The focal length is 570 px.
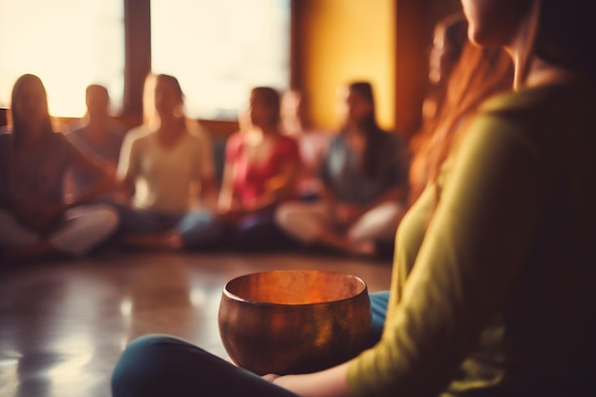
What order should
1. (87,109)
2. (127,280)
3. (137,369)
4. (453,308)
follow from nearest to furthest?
(453,308)
(137,369)
(127,280)
(87,109)

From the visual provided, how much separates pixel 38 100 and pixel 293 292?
2528mm

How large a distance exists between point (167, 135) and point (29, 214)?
3.22 feet

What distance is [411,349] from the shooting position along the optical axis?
0.56 meters

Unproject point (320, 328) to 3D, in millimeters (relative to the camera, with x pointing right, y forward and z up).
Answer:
(31, 799, -181)

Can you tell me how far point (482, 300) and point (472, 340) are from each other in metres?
0.05

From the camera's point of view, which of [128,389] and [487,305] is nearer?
[487,305]

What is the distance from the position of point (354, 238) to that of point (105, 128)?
5.98 feet

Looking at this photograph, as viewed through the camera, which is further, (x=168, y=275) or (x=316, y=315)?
(x=168, y=275)

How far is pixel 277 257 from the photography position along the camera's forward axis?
3.27 metres

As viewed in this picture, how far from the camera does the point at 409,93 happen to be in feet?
18.6

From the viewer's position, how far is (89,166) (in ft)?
11.1

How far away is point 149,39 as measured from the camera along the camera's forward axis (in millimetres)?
4918

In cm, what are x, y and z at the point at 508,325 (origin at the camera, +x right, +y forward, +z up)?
(22, 58, -13)

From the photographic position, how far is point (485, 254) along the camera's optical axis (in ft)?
1.70

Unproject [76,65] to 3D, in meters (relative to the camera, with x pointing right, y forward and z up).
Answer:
(-1.76, 4.53, 1.06)

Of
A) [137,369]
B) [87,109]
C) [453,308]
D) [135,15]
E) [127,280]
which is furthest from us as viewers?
[135,15]

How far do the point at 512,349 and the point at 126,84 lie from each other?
15.5ft

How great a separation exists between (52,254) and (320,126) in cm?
361

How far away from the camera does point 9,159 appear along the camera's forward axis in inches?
124

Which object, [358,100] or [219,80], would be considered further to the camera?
[219,80]

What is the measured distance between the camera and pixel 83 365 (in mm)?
1547

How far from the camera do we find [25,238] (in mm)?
3091
